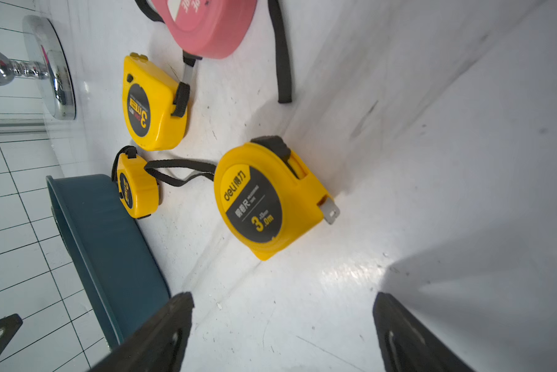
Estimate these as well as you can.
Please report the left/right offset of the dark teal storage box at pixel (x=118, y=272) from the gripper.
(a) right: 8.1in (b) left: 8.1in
b
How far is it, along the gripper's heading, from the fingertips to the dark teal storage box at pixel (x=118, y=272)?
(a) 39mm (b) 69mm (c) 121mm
c
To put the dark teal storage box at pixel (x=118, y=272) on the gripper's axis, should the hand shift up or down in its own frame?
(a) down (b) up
a
